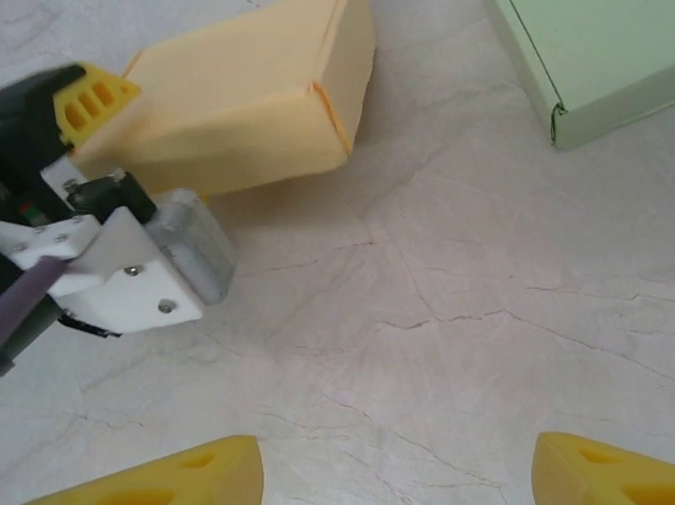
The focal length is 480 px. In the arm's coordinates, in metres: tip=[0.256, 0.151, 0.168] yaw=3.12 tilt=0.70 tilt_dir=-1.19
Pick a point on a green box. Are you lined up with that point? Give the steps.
Green box: at (607, 53)
Going straight down, the gripper lands at: (493, 400)
Gap right in the image ≈ 0.061 m
Gap up in the image ≈ 0.147 m
Image right, in the arm's axes = (cos(yaw), sin(yaw)) = (cos(3.12), sin(3.12)) = (-1.000, 0.022)
Image up, in the arm's axes = (-sin(yaw), cos(yaw)) = (-0.022, -1.000)
Move = gap right · image right + gap up · image up = 0.061 · (-1.000, 0.022) + 0.147 · (-0.022, -1.000) = (-0.064, -0.146) m
New position = tip + move = (0.256, 0.151) + (-0.064, -0.146) = (0.192, 0.005) m
Length of the move = √((-0.064)² + (-0.146)²) = 0.159 m
Lined up (within 0.02 m)? 0.159 ≥ 0.02, so no
